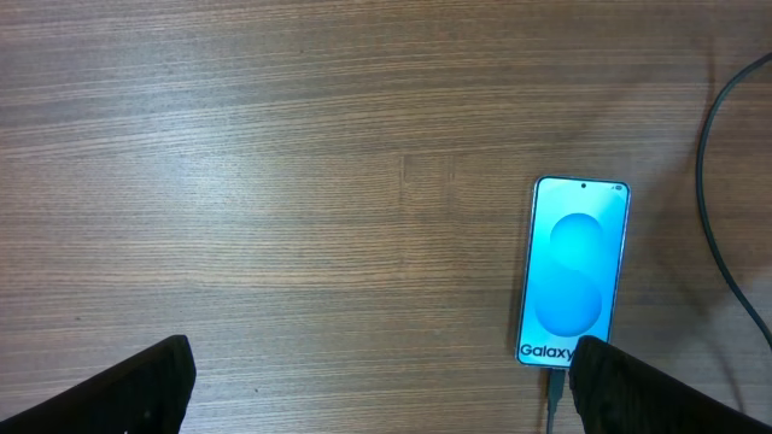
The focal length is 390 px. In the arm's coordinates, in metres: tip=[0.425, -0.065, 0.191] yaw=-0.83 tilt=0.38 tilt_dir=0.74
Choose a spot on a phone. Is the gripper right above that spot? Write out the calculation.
Phone: pixel (580, 205)
Where the gripper would land: (385, 243)
Gap right in the image ≈ 0.143 m
Gap up in the image ≈ 0.030 m
Image right, in the arm's axes = (cos(yaw), sin(yaw)) = (cos(-0.83), sin(-0.83)) = (0.675, -0.738)
Image up, in the arm's axes = (-sin(yaw), cos(yaw)) = (0.738, 0.675)
Move = gap right × image right + gap up × image up = 0.143 × (0.675, -0.738) + 0.030 × (0.738, 0.675) = (0.119, -0.085) m
New position = tip + move = (0.425, -0.065) + (0.119, -0.085) = (0.544, -0.150) m
Length of the move = √(0.119² + (-0.085)²) = 0.146 m
Lined up (within 0.02 m)? 0.146 ≥ 0.02, so no
